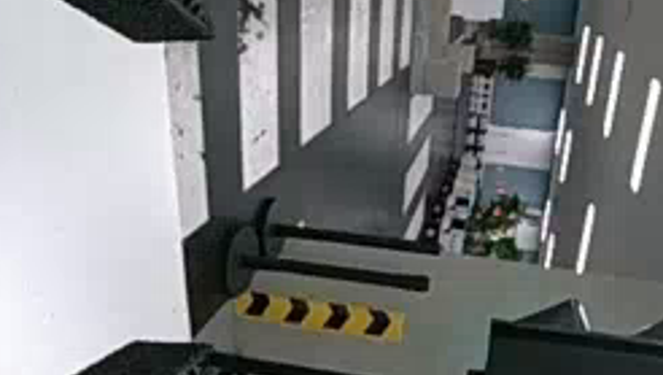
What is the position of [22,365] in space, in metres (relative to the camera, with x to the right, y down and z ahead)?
(-0.264, 0.155, 0.549)

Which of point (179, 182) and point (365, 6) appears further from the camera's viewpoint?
point (365, 6)

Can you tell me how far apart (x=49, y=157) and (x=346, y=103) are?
12.168 ft

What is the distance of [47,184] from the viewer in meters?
0.550

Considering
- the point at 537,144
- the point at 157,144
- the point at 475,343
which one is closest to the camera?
the point at 157,144

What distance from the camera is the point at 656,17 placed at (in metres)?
6.102

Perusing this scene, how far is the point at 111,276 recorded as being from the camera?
0.649 m

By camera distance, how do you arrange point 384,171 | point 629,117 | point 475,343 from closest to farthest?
point 475,343 < point 384,171 < point 629,117

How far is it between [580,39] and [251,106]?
1184.2cm

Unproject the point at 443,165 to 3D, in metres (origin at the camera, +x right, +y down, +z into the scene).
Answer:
(2.247, -0.431, 11.476)

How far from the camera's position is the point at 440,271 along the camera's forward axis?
9.988 feet

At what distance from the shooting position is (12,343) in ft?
1.759

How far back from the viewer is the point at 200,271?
247.2cm

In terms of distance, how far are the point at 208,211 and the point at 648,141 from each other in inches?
203.34

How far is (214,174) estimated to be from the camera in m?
2.481

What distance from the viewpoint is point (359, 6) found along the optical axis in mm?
4222

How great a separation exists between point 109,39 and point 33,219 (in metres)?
0.187

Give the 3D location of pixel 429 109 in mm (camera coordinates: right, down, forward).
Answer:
(1471, -1158, 8547)

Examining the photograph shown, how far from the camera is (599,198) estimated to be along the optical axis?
7981mm

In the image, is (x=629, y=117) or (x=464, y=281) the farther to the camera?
(x=629, y=117)

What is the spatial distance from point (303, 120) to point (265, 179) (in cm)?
54.9

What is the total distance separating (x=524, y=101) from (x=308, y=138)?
1252.1 centimetres

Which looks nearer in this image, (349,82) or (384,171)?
(349,82)
